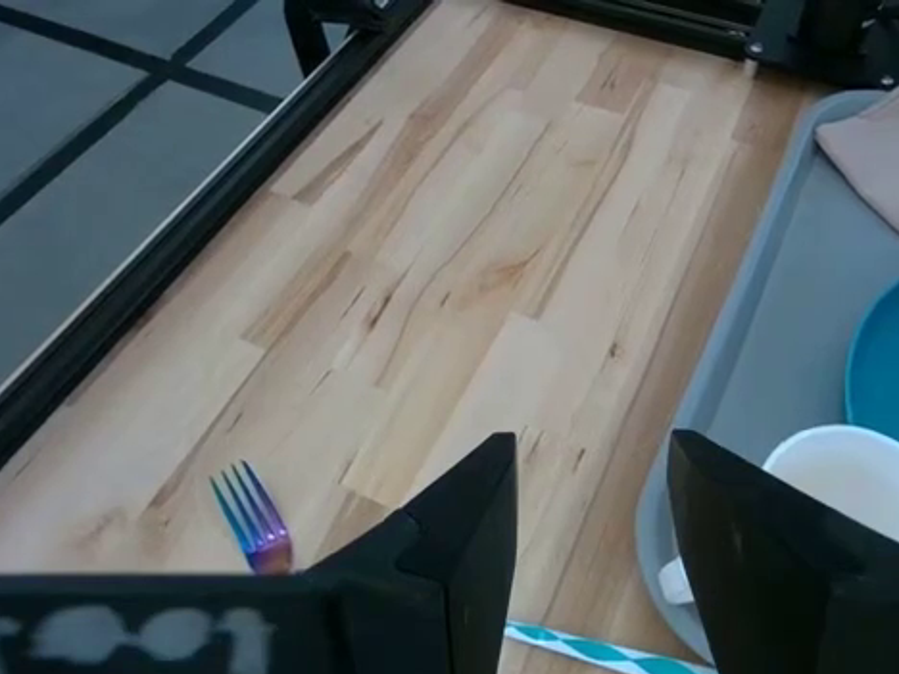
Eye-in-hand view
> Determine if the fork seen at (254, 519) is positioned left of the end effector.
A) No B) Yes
B)
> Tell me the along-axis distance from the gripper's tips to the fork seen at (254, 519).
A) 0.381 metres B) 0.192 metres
B)
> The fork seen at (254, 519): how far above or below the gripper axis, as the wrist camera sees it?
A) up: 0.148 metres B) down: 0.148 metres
B)
